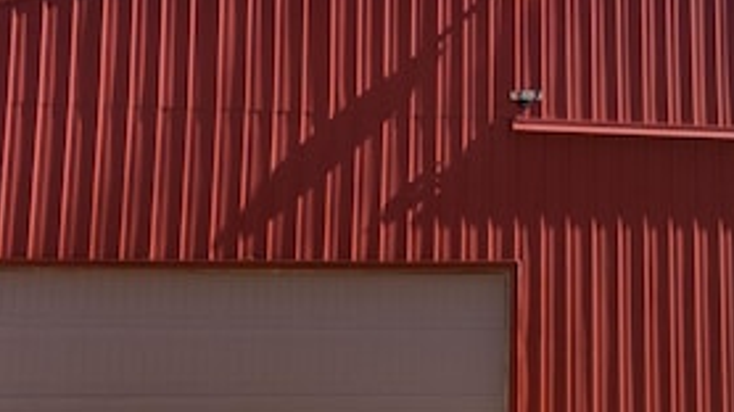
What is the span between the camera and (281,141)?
8057 mm

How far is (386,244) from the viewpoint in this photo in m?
8.10

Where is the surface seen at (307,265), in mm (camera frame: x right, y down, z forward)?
(-403, 406, 8048)

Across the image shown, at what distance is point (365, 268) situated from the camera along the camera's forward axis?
815 cm

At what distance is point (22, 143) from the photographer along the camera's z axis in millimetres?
7851

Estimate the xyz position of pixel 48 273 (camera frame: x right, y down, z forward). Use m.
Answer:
(-2.13, 0.44, 7.97)

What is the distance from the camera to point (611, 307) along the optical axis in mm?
8215

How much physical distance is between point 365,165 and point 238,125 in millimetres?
921

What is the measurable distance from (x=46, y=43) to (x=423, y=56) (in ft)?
8.52

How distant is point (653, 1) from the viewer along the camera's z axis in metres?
8.49

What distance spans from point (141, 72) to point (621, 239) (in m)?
3.61

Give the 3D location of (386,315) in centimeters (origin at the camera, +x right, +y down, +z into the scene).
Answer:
(15, 77, 821)

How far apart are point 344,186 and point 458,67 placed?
1206mm

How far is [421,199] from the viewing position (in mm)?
8144

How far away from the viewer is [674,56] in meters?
8.45

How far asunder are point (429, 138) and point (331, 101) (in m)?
0.74

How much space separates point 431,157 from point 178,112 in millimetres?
1790

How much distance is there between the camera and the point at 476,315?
8229 millimetres
